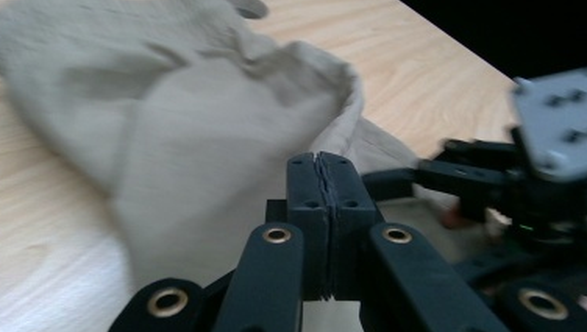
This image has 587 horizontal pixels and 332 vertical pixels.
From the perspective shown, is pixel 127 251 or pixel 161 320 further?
pixel 127 251

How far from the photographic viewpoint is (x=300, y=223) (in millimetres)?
81

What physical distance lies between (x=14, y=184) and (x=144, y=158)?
69 millimetres

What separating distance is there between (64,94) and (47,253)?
3.77 inches

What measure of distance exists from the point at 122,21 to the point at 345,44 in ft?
0.751

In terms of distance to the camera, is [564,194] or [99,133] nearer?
[564,194]

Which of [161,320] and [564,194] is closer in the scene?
[161,320]

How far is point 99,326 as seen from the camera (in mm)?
155

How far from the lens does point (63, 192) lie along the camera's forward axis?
185 mm

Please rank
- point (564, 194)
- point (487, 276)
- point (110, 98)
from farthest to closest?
point (110, 98)
point (487, 276)
point (564, 194)

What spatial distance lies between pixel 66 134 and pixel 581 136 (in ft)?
0.808

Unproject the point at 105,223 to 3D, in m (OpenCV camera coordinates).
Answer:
(-0.104, 0.032, 0.182)

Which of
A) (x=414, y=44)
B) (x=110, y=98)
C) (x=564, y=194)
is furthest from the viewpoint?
(x=414, y=44)

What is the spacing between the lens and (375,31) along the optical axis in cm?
41.5

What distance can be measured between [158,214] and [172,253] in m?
0.024

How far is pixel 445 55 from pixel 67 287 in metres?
0.454

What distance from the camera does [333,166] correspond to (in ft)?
0.355

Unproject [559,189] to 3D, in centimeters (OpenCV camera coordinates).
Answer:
(10.9, 1.0, 14.1)

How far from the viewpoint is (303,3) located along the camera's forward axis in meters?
0.402

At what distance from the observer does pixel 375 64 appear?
36.8cm

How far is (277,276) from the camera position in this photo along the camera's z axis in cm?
6.1

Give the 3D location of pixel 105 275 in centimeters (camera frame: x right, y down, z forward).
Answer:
(-9.5, 5.5, 16.7)

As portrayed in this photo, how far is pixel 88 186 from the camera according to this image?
0.629 ft
